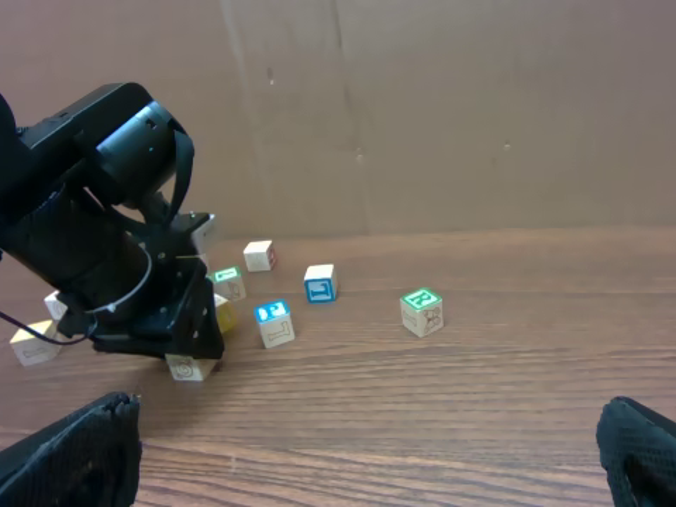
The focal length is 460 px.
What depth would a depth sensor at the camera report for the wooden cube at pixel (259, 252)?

57.2 cm

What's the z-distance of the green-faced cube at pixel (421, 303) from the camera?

41.6 cm

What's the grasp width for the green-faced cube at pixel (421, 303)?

3.8 cm

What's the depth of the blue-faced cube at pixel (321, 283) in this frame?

48.8 cm

